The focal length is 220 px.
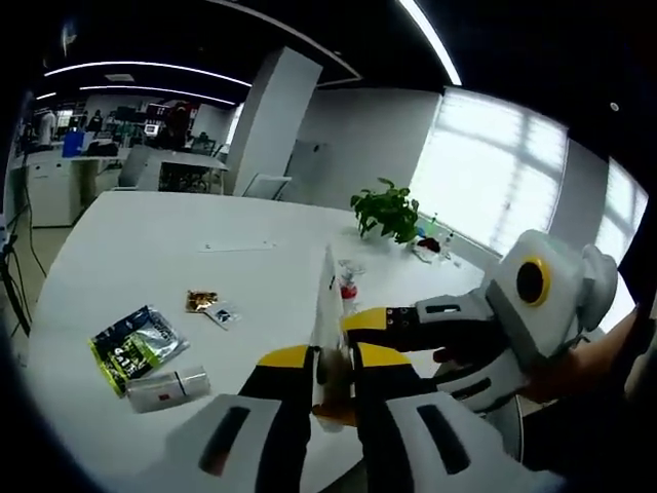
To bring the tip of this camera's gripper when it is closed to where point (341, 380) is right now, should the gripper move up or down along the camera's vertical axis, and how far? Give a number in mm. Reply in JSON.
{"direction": "down", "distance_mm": 20}

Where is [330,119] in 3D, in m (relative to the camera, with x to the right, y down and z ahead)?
(-0.063, -2.151, 3.263)

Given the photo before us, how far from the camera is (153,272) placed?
13.86 inches

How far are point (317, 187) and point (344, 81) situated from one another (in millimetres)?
2019

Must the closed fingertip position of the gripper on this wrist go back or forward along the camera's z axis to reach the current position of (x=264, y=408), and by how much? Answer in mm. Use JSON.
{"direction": "back", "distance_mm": 64}

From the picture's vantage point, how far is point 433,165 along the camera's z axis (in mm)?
2325

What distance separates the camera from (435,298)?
0.477 feet

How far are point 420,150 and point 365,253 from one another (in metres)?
2.100

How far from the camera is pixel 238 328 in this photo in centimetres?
34.1

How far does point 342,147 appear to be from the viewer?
3.117 meters

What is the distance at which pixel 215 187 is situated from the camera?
3326mm

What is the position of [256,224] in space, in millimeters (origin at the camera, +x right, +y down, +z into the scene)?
(-308, -85, 823)

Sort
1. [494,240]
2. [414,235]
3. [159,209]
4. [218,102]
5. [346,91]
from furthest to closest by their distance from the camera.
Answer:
[218,102], [346,91], [494,240], [414,235], [159,209]

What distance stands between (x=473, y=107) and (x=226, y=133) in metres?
6.173

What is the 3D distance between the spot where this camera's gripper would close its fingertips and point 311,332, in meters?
0.301

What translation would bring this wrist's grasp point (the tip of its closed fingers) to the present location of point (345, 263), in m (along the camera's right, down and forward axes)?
(0.021, -0.023, 0.212)

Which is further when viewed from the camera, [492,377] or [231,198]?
[231,198]

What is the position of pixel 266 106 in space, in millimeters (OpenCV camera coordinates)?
(-891, -1847, 2346)

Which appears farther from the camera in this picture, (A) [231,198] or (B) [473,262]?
(B) [473,262]

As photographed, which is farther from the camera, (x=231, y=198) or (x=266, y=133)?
(x=266, y=133)

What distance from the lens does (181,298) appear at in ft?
1.100

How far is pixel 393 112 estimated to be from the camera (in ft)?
8.377

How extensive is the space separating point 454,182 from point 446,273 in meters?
1.619

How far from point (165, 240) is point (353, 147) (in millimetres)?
3004

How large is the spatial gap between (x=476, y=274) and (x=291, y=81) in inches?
124.38

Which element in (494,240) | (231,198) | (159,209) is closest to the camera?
(159,209)

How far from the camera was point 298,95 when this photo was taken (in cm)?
254.2
